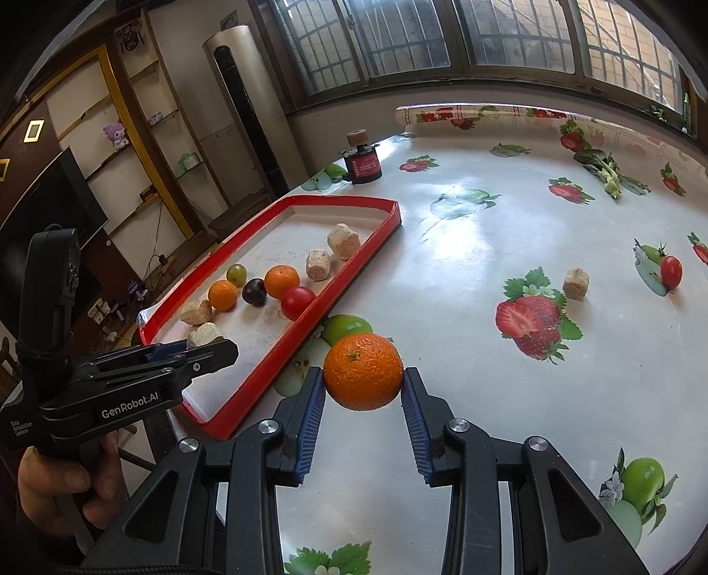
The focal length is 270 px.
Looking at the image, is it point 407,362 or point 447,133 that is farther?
point 447,133

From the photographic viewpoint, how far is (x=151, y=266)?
64.41 inches

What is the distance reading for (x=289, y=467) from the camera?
0.064 m

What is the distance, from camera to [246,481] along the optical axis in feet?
0.174

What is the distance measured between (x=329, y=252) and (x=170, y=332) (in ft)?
0.742

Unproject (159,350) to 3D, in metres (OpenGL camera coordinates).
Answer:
(-0.153, -0.034, -0.163)

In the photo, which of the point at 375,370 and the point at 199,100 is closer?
the point at 375,370

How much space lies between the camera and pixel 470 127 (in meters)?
0.488

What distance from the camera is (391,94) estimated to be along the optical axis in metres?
1.221

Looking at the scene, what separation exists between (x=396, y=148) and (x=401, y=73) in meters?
1.221

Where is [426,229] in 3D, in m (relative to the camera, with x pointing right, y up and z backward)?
(0.074, 0.086, -0.297)

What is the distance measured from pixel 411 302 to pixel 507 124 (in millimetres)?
531

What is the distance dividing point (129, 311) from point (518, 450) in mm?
2038

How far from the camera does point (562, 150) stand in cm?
37.6

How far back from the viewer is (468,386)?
16.6cm

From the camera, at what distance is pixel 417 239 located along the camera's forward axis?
28.7cm

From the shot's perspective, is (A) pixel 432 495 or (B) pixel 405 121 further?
(B) pixel 405 121

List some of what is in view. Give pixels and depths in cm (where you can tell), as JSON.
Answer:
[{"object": "small tomato", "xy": [671, 272]}, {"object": "table", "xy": [465, 354], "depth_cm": 18.3}]
